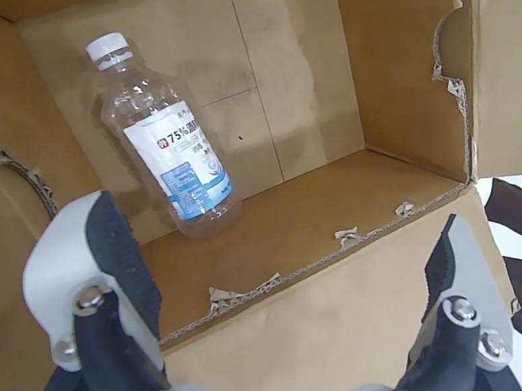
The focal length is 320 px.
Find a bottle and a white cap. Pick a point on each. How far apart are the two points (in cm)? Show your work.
Bottle: at (151, 121), depth ≈ 25.0 cm
White cap: at (112, 42), depth ≈ 23.9 cm
Gap across the image ≈ 6.4 cm
Depth gap = 25.0 − 23.9 = 1.1 cm
Total distance = √(gap across the image² + depth gap²) = √(6.4² + 1.1²) = 6.5 cm
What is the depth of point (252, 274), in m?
0.239
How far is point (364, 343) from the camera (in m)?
0.229
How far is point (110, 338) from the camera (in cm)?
7.4
